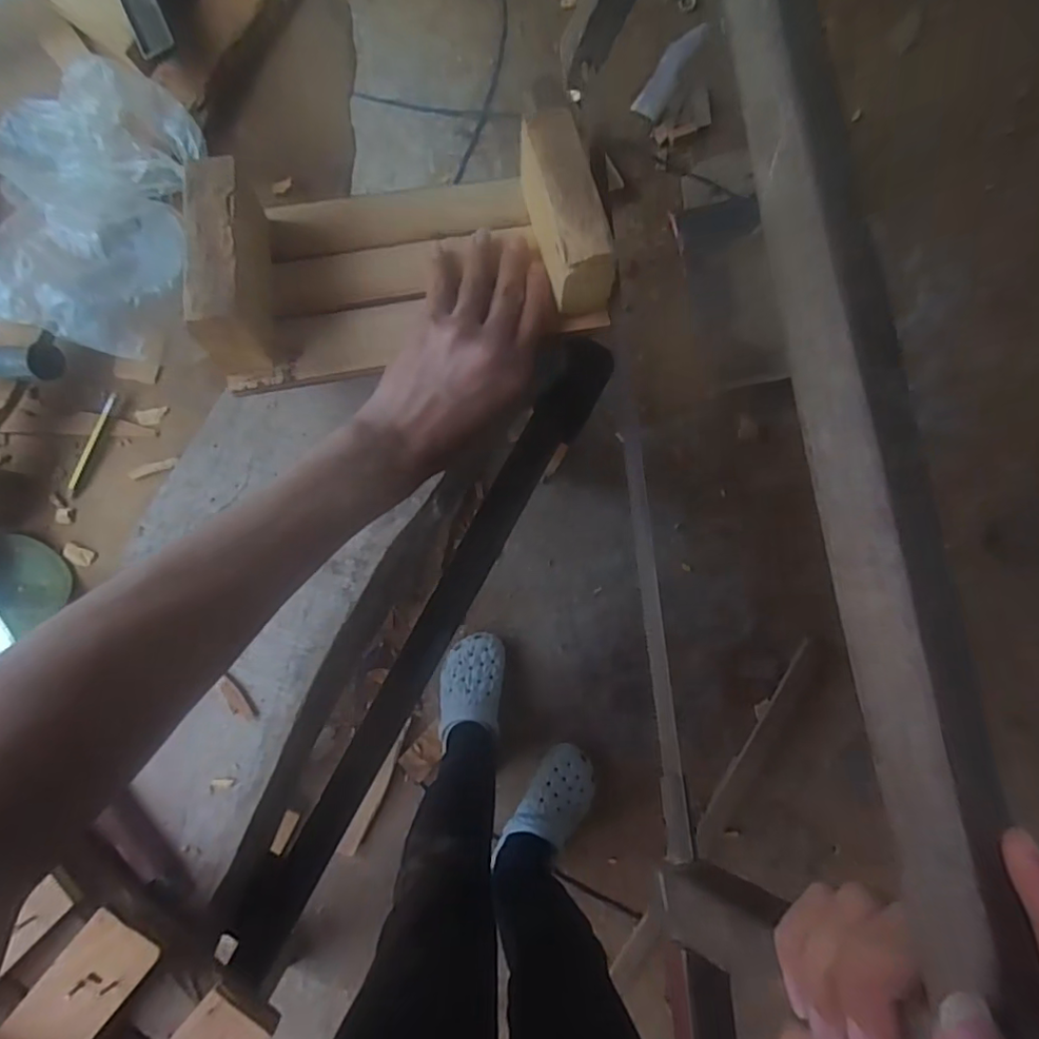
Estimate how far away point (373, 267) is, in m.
0.361
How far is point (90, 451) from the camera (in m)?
0.491
